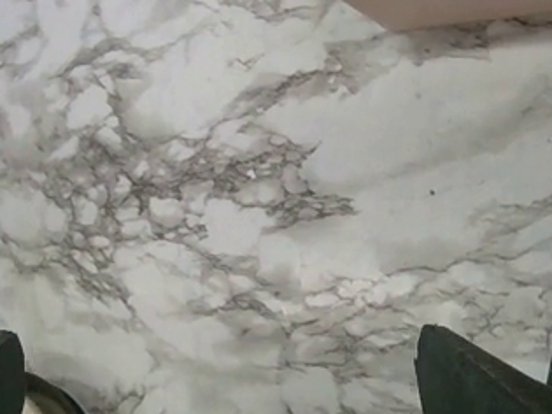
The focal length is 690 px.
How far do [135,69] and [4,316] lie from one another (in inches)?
10.19

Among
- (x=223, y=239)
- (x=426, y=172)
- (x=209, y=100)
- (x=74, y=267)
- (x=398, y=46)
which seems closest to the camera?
(x=426, y=172)

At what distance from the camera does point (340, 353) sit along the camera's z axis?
42.9 centimetres

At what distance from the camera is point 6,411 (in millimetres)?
130

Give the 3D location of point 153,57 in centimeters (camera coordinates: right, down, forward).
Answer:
(-10.3, -12.5, 58.1)

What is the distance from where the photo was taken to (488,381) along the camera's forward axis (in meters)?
0.106

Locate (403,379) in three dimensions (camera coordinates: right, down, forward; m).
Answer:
(0.075, 0.102, 0.403)

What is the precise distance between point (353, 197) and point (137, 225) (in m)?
0.193

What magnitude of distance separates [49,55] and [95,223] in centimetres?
19.3

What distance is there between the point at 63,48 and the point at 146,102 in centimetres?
13.8

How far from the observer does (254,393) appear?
1.502 ft

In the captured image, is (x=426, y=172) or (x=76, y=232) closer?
(x=426, y=172)

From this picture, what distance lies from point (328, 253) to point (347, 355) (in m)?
0.067

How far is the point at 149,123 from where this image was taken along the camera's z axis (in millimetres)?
568

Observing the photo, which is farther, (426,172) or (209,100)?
(209,100)

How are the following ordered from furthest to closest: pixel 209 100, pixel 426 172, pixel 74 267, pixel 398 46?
pixel 74 267
pixel 209 100
pixel 398 46
pixel 426 172

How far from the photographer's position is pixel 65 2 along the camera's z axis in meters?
0.667

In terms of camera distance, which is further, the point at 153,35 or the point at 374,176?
the point at 153,35

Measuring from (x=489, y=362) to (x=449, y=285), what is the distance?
292mm

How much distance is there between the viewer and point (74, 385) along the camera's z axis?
556 mm

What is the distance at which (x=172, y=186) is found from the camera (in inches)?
21.23

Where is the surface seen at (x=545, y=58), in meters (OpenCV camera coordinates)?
(0.152, -0.083, 0.398)

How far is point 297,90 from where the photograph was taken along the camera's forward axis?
491 millimetres
